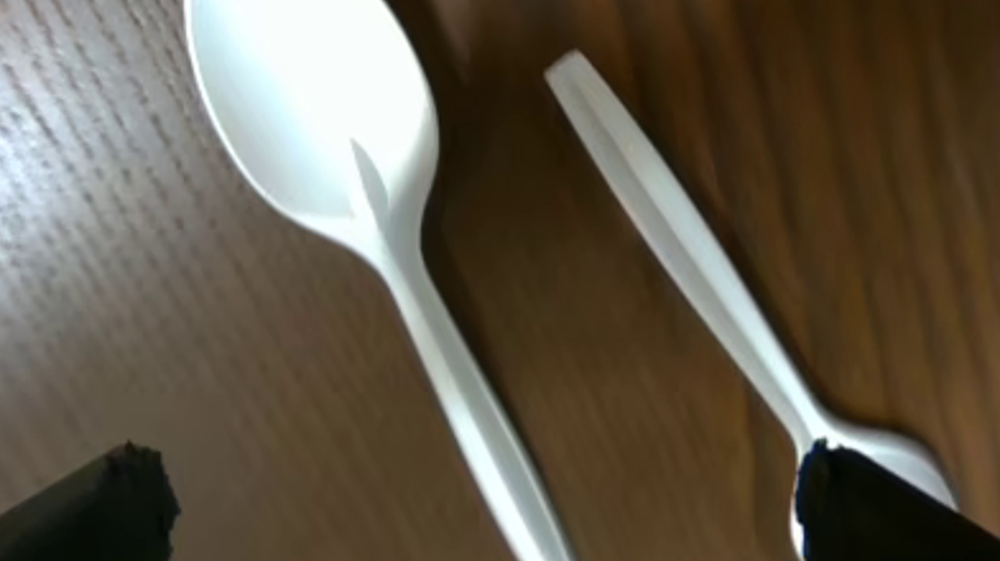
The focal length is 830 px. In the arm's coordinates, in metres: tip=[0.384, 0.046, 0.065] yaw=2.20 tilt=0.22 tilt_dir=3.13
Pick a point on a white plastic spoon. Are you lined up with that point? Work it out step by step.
White plastic spoon: pixel (312, 87)
Where the gripper would land: (422, 269)
Gap right in the image ≈ -0.020 m
Gap up in the image ≈ 0.038 m
Image right, in the arm's axes = (cos(yaw), sin(yaw)) = (cos(2.20), sin(2.20)) = (-0.589, 0.808)
Image up, in the arm's axes = (-sin(yaw), cos(yaw)) = (-0.808, -0.589)
Move = gap right × image right + gap up × image up = -0.020 × (-0.589, 0.808) + 0.038 × (-0.808, -0.589) = (-0.019, -0.039) m
Target = tip + move = (0.384, 0.046) + (-0.019, -0.039) = (0.365, 0.007) m
Distance to move = √((-0.019)² + (-0.039)²) = 0.043 m
Lined up (within 0.02 m)? 0.043 ≥ 0.02, so no
